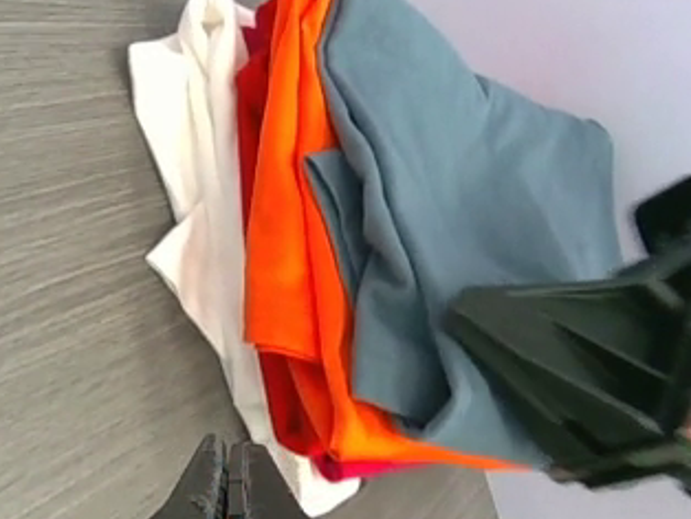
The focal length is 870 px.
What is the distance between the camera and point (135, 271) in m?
0.339

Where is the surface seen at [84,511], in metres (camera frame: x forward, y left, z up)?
(0.287, 0.091, -0.088)

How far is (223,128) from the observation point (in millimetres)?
364

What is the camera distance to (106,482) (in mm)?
298

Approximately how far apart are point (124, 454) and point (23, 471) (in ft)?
0.152

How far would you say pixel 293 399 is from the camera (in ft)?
1.098

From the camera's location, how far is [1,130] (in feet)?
0.988

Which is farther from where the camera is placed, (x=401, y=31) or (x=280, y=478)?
(x=401, y=31)

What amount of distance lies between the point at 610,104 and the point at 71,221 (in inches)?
14.12

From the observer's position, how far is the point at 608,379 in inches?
12.48

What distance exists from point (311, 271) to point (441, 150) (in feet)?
0.316

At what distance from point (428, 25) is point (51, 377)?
22.7 centimetres

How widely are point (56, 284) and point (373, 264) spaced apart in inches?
4.60

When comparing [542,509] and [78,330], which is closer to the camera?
[78,330]

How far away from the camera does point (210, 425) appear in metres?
0.354

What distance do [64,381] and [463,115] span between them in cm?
22.1

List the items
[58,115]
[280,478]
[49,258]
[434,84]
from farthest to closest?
[434,84]
[58,115]
[49,258]
[280,478]

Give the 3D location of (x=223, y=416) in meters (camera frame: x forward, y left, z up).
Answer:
(0.362, 0.052, -0.067)

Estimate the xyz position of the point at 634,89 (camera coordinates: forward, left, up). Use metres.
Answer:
(0.545, -0.170, 0.099)

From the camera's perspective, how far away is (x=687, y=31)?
1.726 feet

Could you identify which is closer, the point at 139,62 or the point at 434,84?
the point at 139,62

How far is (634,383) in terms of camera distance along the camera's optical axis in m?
0.315

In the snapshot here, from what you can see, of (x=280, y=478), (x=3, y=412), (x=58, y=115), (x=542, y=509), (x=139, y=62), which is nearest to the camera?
(x=280, y=478)
